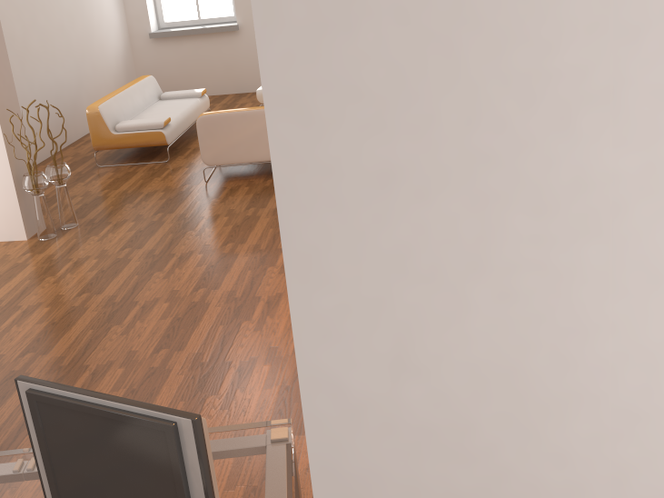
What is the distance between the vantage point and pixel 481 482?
3.45 ft

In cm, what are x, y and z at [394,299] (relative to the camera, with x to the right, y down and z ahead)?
(7, 6, 97)

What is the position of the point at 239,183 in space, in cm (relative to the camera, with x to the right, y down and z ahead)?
(-86, -61, 742)

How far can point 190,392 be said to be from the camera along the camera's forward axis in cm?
403

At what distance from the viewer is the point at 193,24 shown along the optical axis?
11.9 meters

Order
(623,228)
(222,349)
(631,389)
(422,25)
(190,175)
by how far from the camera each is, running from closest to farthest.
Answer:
(422,25)
(623,228)
(631,389)
(222,349)
(190,175)

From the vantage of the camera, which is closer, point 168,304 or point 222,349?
point 222,349

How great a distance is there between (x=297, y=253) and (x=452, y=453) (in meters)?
0.33

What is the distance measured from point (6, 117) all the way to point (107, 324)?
2357 mm

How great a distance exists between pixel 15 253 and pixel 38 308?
3.97ft

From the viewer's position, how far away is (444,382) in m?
1.00

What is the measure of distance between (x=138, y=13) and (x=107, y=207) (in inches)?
218

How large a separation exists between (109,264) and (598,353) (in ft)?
17.0

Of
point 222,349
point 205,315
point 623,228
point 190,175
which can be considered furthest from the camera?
point 190,175

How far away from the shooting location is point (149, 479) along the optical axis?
5.78 feet

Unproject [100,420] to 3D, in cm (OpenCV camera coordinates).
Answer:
(-51, 37, 176)

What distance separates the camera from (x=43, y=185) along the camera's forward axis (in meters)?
6.27

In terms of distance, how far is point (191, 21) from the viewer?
11.9 metres

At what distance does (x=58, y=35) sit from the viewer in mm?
9524

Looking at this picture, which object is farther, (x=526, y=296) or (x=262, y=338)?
(x=262, y=338)

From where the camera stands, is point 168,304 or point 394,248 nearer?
point 394,248

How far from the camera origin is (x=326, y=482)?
3.55 feet

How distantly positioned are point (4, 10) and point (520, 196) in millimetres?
8627
